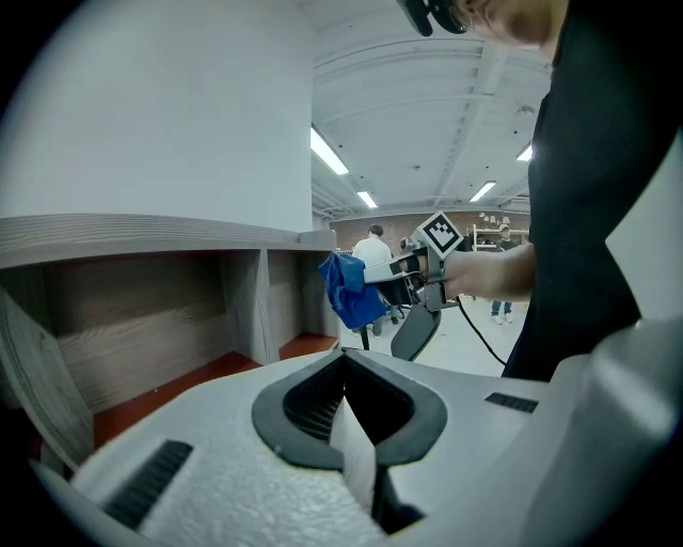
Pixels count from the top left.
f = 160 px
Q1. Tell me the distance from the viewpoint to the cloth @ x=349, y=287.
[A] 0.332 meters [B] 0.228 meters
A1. B

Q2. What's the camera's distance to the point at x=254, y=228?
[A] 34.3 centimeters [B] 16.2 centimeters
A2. A

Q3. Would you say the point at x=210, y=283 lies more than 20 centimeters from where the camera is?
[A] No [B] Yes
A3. B

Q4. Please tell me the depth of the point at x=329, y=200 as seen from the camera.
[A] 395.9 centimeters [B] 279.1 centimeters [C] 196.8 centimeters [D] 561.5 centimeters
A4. A

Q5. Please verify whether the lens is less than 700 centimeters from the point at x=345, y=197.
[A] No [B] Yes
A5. B

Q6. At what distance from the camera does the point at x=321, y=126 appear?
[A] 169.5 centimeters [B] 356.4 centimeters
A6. A

